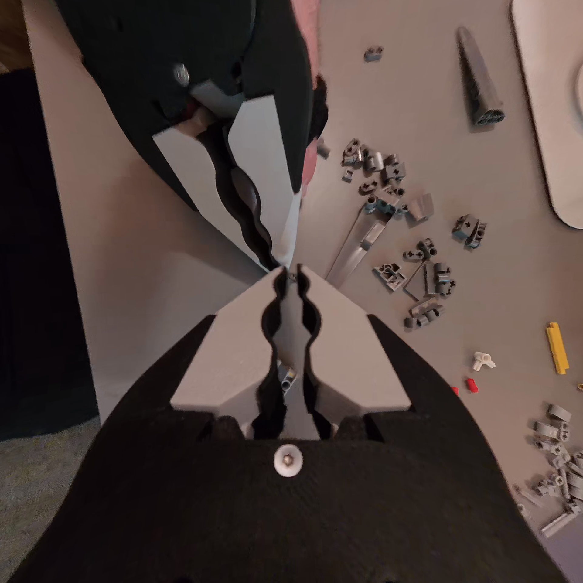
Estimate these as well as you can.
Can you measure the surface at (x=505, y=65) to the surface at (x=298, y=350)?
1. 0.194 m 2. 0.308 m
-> 2
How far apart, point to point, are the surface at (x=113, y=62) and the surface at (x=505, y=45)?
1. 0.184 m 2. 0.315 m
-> 2
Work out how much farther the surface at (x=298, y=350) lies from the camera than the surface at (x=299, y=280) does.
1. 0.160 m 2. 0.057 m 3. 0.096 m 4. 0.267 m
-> 2
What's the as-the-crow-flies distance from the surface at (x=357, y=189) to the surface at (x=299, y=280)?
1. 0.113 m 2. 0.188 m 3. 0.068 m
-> 1
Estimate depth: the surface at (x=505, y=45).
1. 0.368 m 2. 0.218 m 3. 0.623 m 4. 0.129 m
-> 2
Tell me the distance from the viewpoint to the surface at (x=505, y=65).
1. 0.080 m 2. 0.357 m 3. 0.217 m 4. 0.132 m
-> 3
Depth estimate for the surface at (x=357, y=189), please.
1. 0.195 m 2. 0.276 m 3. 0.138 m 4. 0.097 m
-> 1
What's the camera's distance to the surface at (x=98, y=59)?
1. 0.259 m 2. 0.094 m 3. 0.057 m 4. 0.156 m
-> 2
